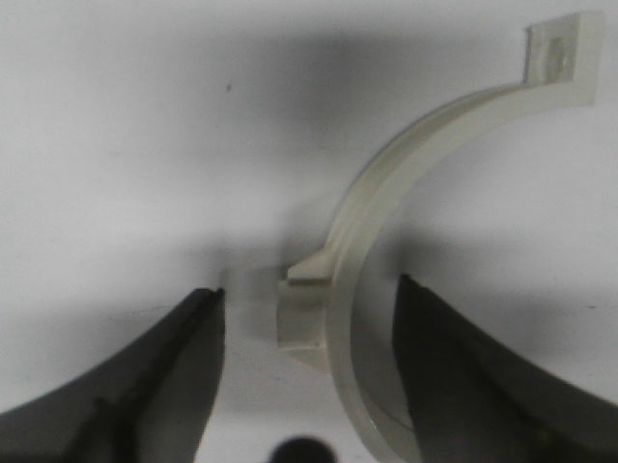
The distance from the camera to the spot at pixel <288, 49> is 12.6 cm.
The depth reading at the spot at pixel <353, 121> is 13.1 cm.
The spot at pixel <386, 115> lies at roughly 13.2 cm from the camera.
